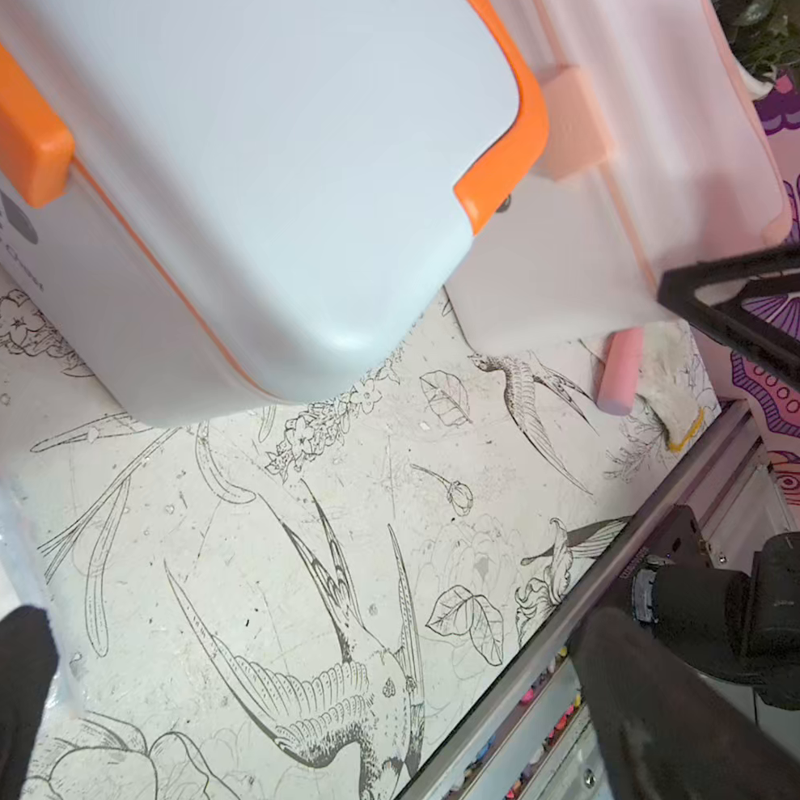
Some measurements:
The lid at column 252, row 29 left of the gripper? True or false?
True
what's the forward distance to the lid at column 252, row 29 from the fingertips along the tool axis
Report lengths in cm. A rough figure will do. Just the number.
9
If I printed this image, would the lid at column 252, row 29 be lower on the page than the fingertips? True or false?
False
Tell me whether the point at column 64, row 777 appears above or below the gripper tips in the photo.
Below
